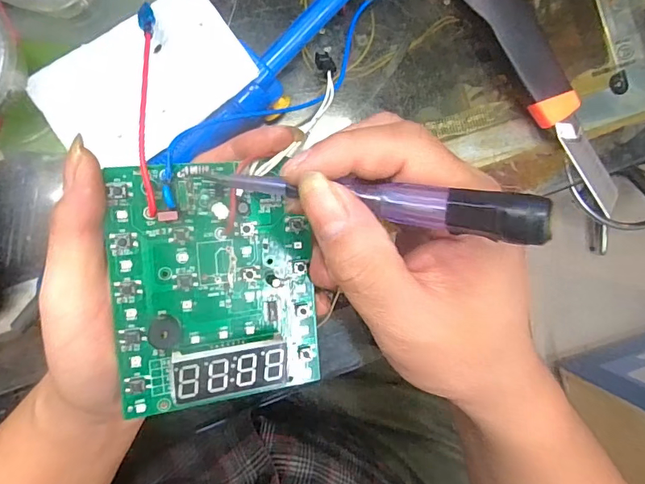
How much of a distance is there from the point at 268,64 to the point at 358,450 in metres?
0.402

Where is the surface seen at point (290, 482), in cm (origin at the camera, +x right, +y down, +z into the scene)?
(-2.2, 17.0, 34.2)

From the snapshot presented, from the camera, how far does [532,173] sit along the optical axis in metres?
0.309

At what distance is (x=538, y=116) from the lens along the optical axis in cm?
29.1

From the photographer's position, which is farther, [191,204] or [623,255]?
[623,255]

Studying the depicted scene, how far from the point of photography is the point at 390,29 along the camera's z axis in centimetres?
28.4

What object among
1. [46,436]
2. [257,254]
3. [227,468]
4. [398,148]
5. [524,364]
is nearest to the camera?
[398,148]

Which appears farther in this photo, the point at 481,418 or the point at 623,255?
the point at 623,255

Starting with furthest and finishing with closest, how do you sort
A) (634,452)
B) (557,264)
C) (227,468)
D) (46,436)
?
(557,264), (634,452), (227,468), (46,436)

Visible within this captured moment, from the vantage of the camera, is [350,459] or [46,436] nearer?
[46,436]

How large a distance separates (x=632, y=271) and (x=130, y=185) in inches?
57.41

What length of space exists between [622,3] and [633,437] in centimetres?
104.1

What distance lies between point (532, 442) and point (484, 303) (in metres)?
0.103

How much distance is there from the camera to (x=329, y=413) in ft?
1.619

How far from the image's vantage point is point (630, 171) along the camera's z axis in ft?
3.818

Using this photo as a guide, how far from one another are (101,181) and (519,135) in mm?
258

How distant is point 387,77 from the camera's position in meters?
0.286

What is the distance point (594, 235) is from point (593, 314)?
0.229 meters

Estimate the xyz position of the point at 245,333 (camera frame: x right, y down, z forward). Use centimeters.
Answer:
(-3.7, 4.3, 22.6)

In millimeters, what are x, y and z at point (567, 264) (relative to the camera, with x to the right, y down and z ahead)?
(664, 58, 1234)

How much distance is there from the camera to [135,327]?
0.212 meters

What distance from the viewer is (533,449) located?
22.7 centimetres

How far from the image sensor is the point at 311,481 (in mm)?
351
